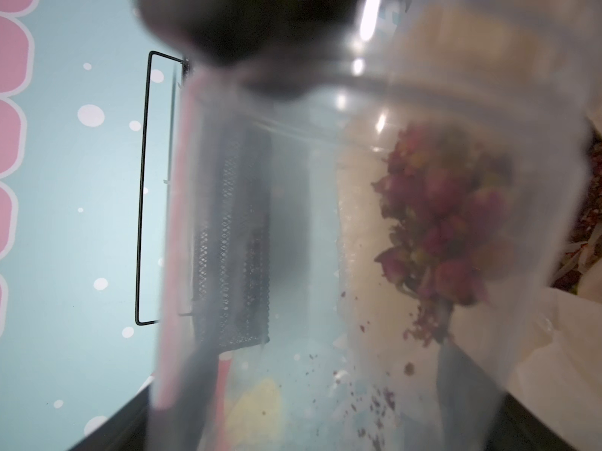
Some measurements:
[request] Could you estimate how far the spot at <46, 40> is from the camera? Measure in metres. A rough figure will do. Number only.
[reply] 0.39
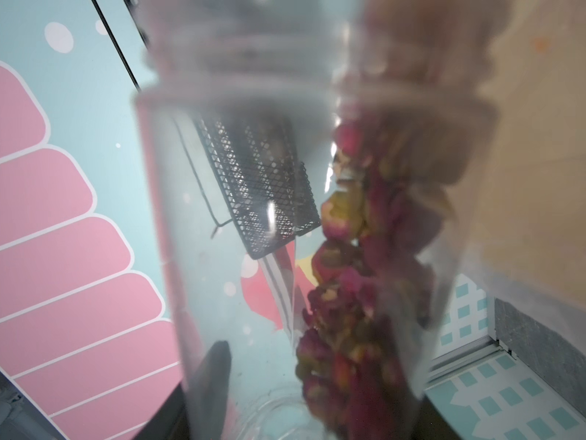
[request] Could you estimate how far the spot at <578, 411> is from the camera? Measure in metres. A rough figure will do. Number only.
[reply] 0.45
